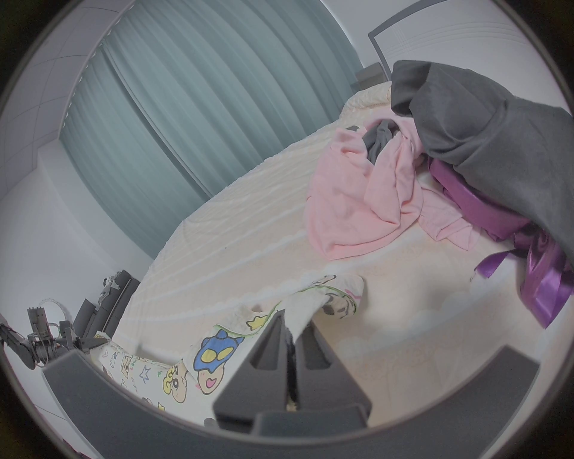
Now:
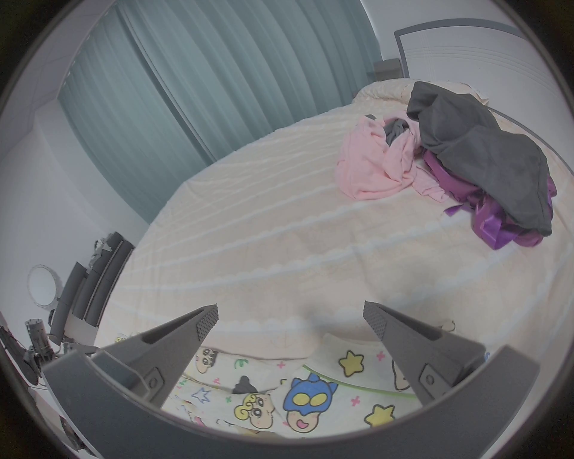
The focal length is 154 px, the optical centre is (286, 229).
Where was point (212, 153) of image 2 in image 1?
[207, 189]
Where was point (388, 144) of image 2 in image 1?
[372, 162]
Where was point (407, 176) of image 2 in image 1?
[408, 209]
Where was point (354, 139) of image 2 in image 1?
[321, 164]
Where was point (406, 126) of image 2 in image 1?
[395, 128]
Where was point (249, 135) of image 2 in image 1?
[241, 167]
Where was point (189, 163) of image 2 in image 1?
[187, 199]
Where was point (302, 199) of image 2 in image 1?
[264, 257]
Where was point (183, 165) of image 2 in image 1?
[182, 203]
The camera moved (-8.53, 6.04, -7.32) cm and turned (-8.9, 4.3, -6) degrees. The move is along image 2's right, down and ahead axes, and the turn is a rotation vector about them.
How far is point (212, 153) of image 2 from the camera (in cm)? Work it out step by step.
Match in image 1: (207, 189)
Lens distortion: too large to triangulate
Estimated depth ~ 126.3 cm
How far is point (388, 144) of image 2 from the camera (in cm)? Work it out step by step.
Match in image 1: (372, 162)
Lens distortion: too large to triangulate
Estimated depth ~ 21.9 cm
